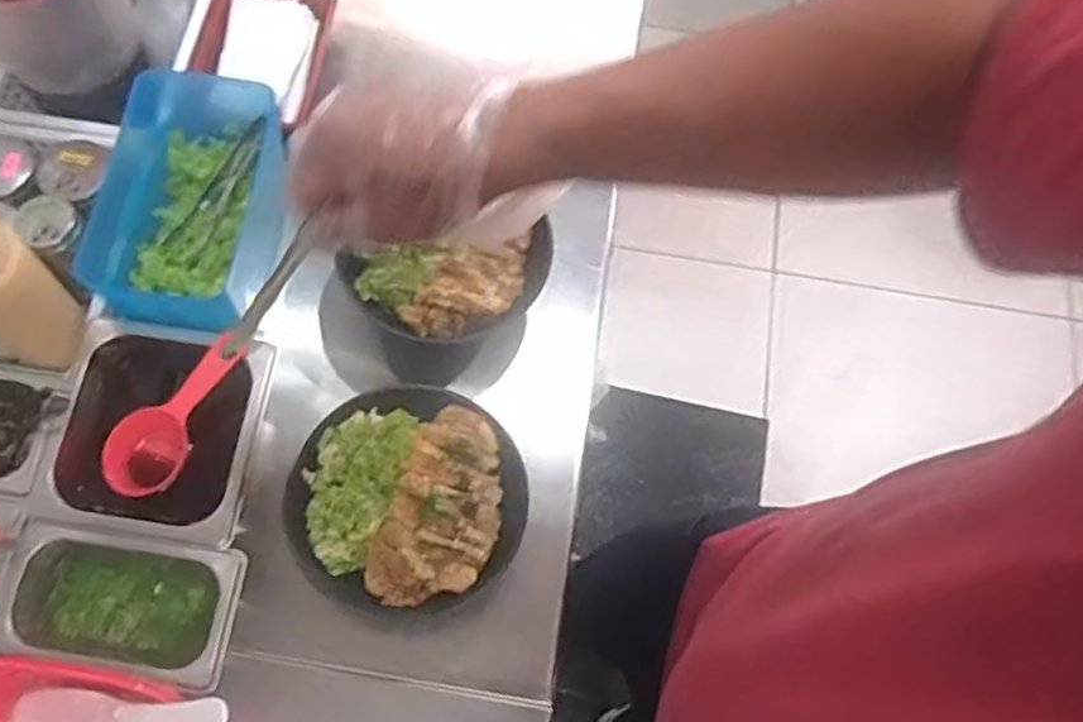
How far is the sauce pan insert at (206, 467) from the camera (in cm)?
67.9
